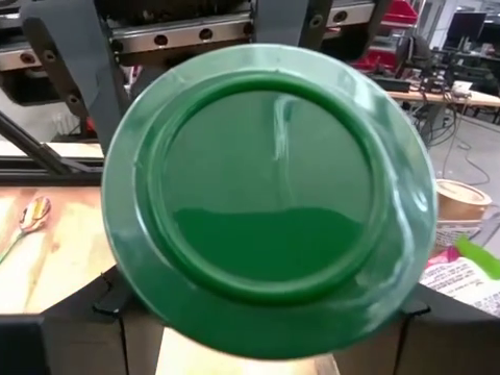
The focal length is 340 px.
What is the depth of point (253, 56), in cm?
6.8
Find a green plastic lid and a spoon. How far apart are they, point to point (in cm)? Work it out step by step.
Green plastic lid: at (271, 207), depth ≈ 5.9 cm
Spoon: at (38, 209), depth ≈ 48.6 cm
Difference across the image ≈ 25.5 cm
Depth difference = 48.6 - 5.9 = 42.7 cm
Straight-line distance = √(difference across the image² + depth difference²) = √(25.5² + 42.7²) = 49.7 cm
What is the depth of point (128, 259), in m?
0.060
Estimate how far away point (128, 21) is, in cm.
13.7
